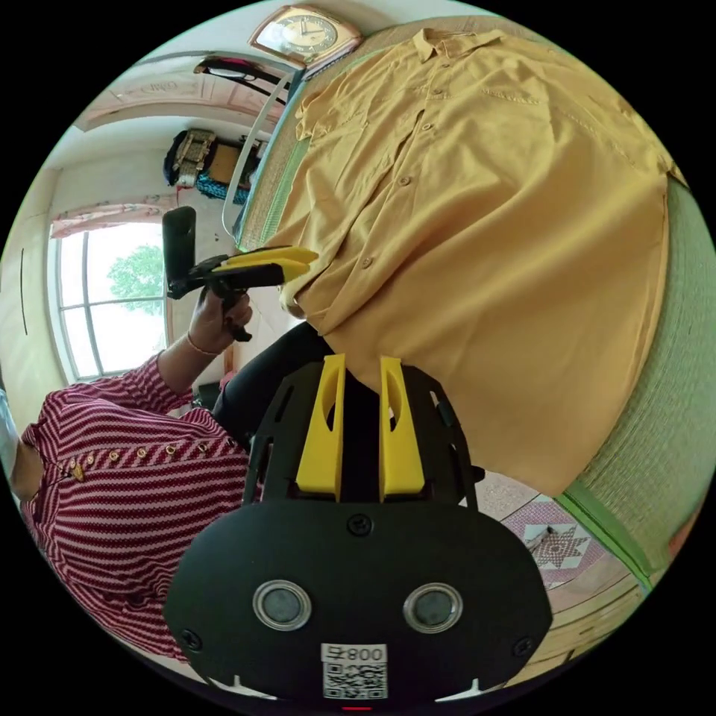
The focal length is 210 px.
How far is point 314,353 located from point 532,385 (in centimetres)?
25.0

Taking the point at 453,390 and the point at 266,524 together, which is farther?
the point at 453,390

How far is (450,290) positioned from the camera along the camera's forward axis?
0.159 m

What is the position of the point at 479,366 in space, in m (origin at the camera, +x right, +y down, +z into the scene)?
(0.097, 0.002, 0.149)

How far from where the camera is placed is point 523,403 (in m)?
0.128

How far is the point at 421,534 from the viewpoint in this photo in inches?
1.62

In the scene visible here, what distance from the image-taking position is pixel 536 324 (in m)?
0.117

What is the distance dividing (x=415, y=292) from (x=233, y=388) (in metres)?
0.320

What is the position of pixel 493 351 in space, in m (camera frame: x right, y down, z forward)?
(0.105, -0.009, 0.141)

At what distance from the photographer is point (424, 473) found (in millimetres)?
62

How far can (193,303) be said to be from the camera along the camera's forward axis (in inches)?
88.58

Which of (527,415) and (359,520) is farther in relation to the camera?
(527,415)

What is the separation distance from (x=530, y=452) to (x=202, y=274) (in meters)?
0.383

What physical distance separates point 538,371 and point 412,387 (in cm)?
11.2

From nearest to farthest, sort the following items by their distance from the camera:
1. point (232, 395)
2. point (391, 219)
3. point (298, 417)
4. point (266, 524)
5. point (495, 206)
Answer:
1. point (266, 524)
2. point (298, 417)
3. point (495, 206)
4. point (391, 219)
5. point (232, 395)

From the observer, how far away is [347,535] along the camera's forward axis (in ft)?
0.137

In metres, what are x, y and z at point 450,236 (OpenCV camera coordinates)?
(0.081, -0.111, 0.153)

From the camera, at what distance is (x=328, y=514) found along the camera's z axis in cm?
4.6

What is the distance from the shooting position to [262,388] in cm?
29.8

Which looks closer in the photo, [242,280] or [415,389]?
[415,389]

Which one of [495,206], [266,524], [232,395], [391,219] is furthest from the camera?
[232,395]

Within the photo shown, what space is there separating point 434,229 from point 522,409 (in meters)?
0.169

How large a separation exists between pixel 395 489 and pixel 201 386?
4.050m
